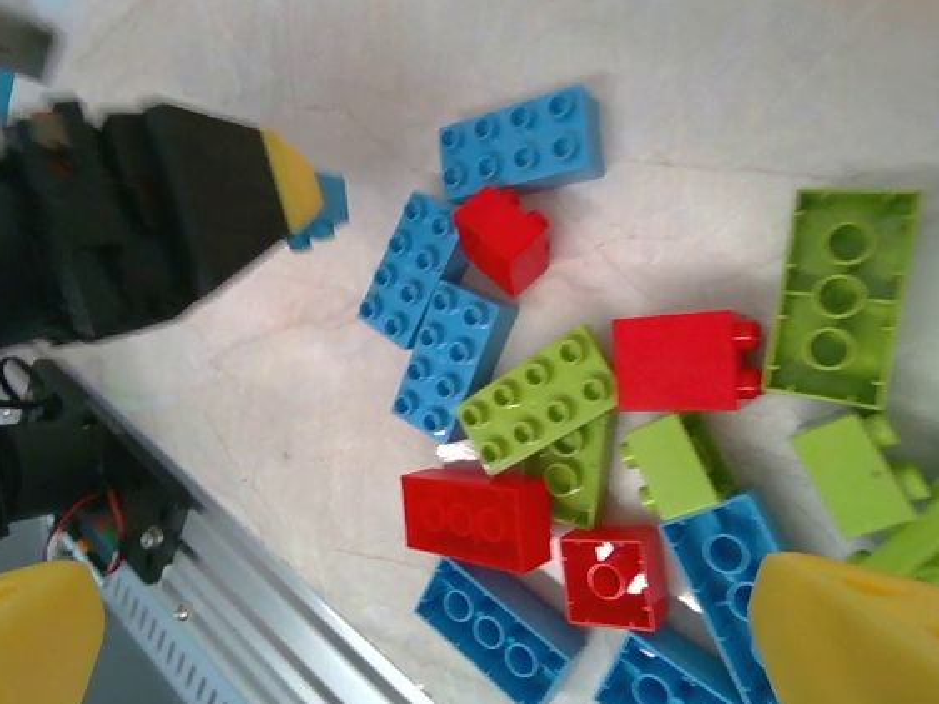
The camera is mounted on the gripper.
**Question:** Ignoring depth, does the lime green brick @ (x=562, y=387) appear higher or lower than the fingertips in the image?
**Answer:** In the image, the lime green brick @ (x=562, y=387) appears higher than the fingertips.

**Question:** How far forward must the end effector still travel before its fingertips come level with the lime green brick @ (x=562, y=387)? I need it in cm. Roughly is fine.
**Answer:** Close to 14 centimeters.

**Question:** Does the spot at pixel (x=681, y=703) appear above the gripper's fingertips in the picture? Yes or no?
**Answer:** No.

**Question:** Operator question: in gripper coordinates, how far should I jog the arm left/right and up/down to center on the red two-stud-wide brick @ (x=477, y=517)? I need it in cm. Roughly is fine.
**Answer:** You'd move 2 centimeters to the right and 10 centimeters down.

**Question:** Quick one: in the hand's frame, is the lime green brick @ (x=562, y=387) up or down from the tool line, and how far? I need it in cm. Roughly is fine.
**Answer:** The up/down move of the end effector in its own frame that lines it up with the lime green brick @ (x=562, y=387) is 5 centimeters down.

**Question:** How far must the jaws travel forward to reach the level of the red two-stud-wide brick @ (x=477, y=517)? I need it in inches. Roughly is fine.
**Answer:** About 5 inches.

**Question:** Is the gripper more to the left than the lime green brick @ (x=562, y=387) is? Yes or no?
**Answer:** Yes.

